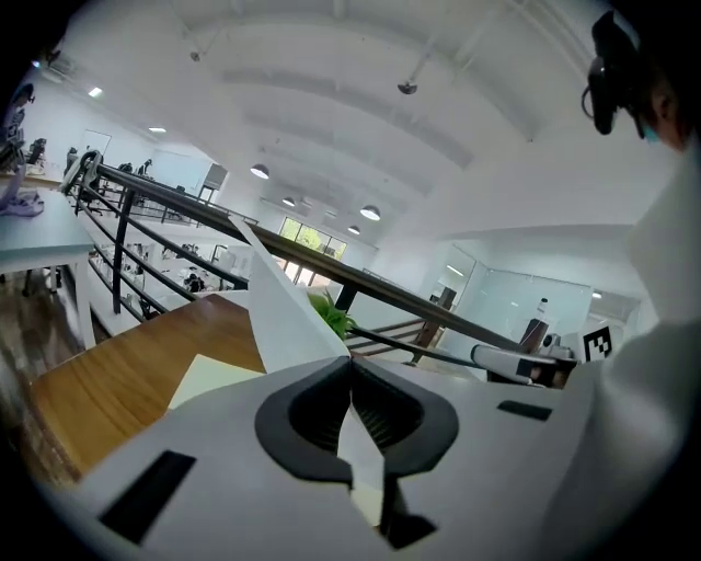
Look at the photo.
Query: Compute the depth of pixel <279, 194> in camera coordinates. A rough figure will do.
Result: 566 cm.
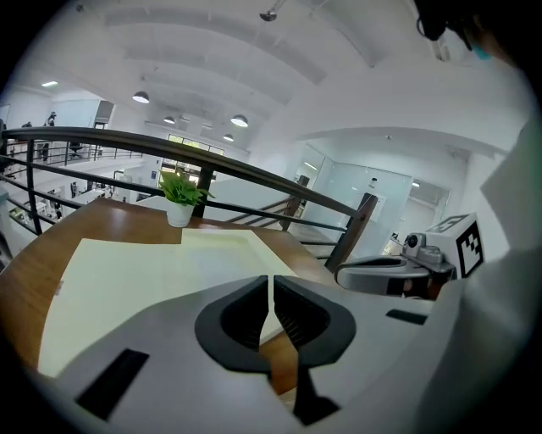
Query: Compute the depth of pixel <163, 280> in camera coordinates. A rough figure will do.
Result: 21 cm.
